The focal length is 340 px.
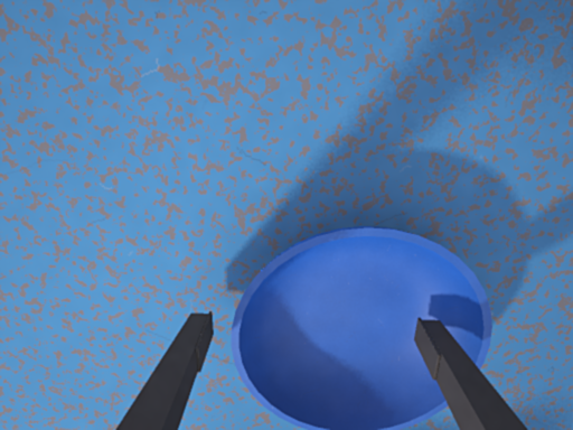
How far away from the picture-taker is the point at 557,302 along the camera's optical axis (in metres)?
0.150

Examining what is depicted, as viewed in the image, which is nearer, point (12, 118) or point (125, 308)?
point (12, 118)

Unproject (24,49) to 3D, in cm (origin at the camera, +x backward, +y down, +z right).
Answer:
(-11.7, -5.7, -9.1)

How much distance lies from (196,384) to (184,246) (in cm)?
7.8

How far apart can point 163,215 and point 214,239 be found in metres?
0.023

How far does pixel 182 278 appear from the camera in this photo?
14.8cm

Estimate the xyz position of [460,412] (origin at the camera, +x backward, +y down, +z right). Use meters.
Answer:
(-0.103, 0.061, 0.054)

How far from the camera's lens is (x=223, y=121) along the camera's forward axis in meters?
0.124

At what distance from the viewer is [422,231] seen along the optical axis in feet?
0.455

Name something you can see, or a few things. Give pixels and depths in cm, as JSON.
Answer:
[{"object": "bowl", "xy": [355, 328], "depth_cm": 15.2}]

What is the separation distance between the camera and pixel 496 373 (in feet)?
0.541

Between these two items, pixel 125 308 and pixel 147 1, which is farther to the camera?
pixel 125 308

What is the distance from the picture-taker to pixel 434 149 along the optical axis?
0.416 ft

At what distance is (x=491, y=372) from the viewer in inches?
6.48

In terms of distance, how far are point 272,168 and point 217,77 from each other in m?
0.038

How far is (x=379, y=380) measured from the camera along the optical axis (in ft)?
0.510

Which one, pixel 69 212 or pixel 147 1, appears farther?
pixel 69 212
